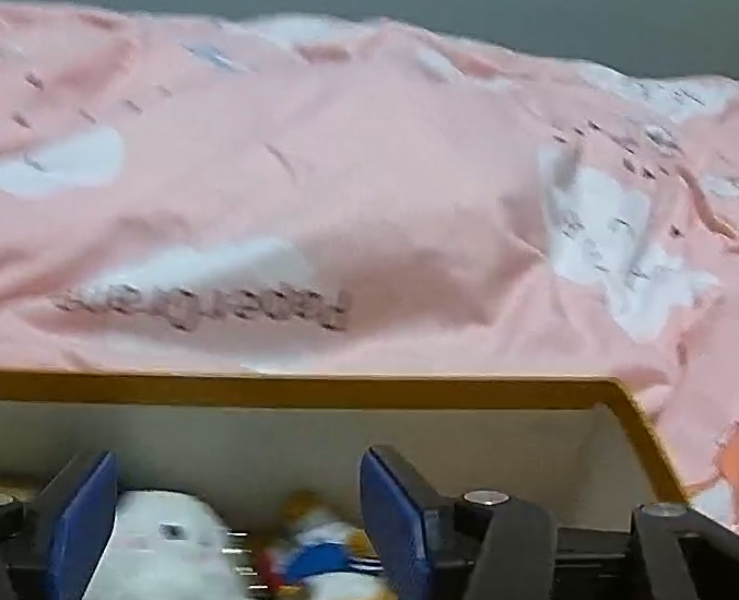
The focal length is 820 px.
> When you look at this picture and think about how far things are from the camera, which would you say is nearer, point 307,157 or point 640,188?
Point 307,157.
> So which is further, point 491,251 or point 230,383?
Point 491,251.
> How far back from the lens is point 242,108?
Approx. 603 millimeters.
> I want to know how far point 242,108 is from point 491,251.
Approx. 226 millimeters.
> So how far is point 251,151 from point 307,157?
Approx. 40 millimeters.
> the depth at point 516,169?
Approx. 561 millimeters.
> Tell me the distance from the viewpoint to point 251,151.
Approx. 546 millimeters.
